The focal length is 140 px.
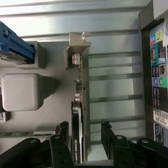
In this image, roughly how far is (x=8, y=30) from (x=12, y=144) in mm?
207

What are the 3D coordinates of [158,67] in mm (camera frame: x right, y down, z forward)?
(117, -26, 219)

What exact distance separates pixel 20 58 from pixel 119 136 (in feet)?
0.453

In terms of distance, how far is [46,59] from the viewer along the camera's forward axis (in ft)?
0.782

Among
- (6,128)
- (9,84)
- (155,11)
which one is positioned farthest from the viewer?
(6,128)

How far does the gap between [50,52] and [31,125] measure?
0.134m

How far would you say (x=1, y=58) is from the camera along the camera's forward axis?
0.478ft

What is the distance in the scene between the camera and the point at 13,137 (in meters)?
0.212

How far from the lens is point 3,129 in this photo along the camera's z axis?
23.6 cm

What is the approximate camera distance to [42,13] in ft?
0.793

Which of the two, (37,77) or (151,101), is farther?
(151,101)

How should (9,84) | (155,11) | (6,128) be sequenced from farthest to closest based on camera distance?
(6,128) > (155,11) > (9,84)

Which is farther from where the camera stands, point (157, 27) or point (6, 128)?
point (6, 128)

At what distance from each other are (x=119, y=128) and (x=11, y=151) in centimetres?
21.0

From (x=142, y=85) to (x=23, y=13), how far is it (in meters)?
0.248

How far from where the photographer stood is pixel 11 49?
0.129m

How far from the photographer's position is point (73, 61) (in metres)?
0.171

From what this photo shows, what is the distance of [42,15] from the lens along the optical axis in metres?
0.242

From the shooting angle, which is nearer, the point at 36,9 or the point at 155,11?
the point at 155,11

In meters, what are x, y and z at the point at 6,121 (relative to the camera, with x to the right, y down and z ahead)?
(-0.132, 0.063, 0.226)

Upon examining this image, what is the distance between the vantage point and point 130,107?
0.257 m

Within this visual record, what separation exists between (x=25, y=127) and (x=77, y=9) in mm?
231

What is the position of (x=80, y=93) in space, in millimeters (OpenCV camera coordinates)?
(-5, 12, 169)
